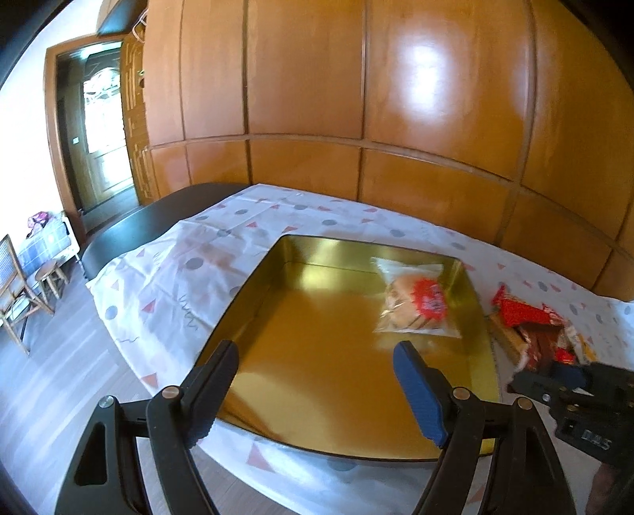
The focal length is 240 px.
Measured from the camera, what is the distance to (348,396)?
0.725ft

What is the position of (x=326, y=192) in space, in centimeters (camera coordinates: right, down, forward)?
(3.2, -23.5, 66.1)

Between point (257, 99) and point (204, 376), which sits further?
point (257, 99)

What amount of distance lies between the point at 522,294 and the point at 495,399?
30.1cm

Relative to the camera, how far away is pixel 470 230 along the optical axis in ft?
1.661

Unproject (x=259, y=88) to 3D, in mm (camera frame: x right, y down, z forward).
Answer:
(-165, -554, 551)

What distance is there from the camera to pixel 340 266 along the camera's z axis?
0.376 m

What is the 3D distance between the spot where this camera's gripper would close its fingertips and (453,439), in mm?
91

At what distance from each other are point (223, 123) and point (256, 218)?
46.5 cm

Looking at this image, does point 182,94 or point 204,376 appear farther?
point 182,94

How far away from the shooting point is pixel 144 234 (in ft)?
1.639

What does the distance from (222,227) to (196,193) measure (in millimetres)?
340

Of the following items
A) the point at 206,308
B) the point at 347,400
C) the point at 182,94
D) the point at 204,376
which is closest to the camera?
the point at 204,376

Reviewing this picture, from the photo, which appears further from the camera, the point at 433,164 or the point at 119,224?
the point at 119,224

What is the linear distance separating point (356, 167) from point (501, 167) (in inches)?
14.48

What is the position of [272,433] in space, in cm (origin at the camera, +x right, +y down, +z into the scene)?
(-4.0, 14.7, 18.9)

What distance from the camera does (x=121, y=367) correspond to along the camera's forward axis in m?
0.237

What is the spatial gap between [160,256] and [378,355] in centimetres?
38.9

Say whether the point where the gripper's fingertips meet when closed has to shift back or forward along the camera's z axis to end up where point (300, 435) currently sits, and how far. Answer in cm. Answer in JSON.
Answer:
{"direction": "forward", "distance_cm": 5.9}

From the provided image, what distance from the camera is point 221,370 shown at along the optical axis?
8.8 centimetres

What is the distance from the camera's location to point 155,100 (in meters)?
0.745

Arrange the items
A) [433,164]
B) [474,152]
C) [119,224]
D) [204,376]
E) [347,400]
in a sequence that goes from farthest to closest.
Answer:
[119,224]
[433,164]
[474,152]
[347,400]
[204,376]

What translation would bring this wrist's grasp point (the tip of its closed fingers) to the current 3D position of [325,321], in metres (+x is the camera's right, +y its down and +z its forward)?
(0.013, 0.022, 0.169)

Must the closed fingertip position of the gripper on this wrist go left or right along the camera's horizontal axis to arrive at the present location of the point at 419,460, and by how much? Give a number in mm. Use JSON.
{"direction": "right", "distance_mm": 74}

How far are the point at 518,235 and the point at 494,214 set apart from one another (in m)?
0.089

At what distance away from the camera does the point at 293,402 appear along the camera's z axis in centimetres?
21.6

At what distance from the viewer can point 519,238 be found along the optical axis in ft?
1.439
